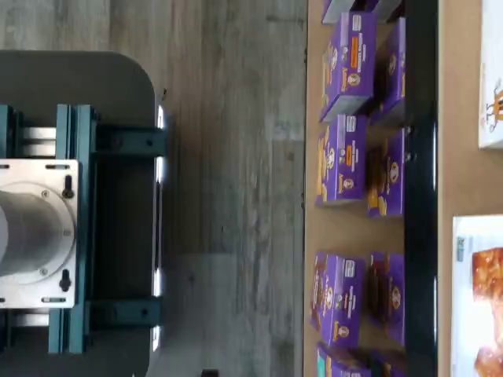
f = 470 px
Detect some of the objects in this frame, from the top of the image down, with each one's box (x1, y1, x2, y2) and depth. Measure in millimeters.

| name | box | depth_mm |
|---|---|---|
| purple box | [320, 12, 376, 122] | 765 |
| purple box | [370, 17, 406, 126] | 827 |
| purple box | [321, 115, 367, 205] | 757 |
| purple box | [368, 129, 405, 218] | 837 |
| white box | [451, 215, 503, 377] | 263 |
| purple box | [369, 251, 406, 346] | 828 |
| purple box | [310, 252, 365, 349] | 739 |

